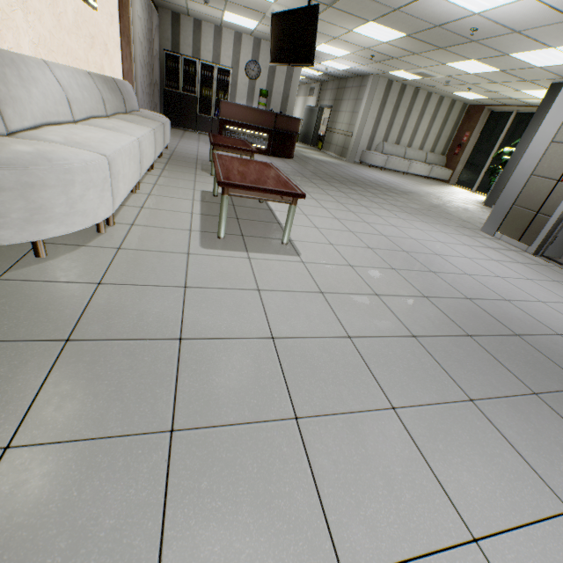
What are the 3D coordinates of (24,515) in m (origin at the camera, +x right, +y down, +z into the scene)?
(-0.72, 0.65, 0.79)

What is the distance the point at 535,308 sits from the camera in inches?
108

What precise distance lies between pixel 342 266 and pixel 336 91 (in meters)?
15.2

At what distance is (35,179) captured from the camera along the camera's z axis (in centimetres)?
158

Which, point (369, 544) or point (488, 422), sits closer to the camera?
point (369, 544)

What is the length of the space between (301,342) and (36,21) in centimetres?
390

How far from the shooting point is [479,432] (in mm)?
1341

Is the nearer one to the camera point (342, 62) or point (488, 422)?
point (488, 422)

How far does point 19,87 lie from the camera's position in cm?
208

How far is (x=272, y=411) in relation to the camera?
1.22 metres

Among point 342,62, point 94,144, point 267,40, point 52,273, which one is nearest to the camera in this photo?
point 52,273

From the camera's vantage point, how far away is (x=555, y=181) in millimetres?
4348

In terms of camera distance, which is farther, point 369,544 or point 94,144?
point 94,144

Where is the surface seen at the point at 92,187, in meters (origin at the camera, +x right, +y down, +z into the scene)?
(-1.29, -0.64, 1.93)

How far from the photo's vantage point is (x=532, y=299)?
293cm

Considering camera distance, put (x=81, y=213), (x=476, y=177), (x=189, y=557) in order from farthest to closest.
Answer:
(x=476, y=177)
(x=81, y=213)
(x=189, y=557)

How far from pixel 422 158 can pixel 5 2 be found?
47.9 feet

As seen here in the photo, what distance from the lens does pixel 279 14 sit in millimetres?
5660

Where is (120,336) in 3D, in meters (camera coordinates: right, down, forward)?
(-0.80, 0.27, 1.41)

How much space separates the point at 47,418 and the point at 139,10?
28.1 feet

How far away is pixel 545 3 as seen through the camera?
165 inches

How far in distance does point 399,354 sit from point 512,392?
2.13 feet

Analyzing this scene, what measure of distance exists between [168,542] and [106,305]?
1.18m
